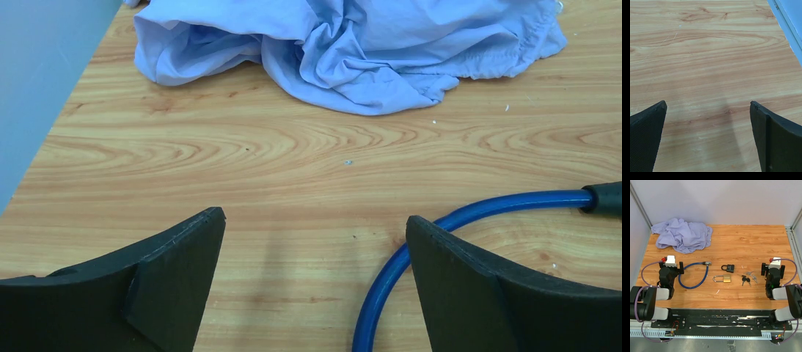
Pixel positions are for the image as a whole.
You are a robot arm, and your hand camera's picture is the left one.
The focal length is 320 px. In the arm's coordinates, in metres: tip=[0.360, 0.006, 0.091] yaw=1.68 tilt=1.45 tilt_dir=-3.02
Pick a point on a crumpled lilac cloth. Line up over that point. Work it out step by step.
Crumpled lilac cloth: pixel (353, 44)
Going straight down, the gripper lands at: (328, 269)
Gap right in the image ≈ 0.024 m
Gap up in the image ≈ 0.176 m
Image right, in the arm's axes = (cos(yaw), sin(yaw)) = (cos(1.68), sin(1.68)) = (-0.109, 0.994)
Image up, in the arm's axes = (-sin(yaw), cos(yaw)) = (-0.994, -0.109)
Move = gap right × image right + gap up × image up = 0.024 × (-0.109, 0.994) + 0.176 × (-0.994, -0.109) = (-0.178, 0.005) m
Target = tip + move = (0.360, 0.006) + (-0.178, 0.005) = (0.182, 0.011) m
Distance to move = √((-0.178)² + 0.005²) = 0.178 m
Lined up to begin with (within 0.02 m)? 0.178 ≥ 0.02, so no
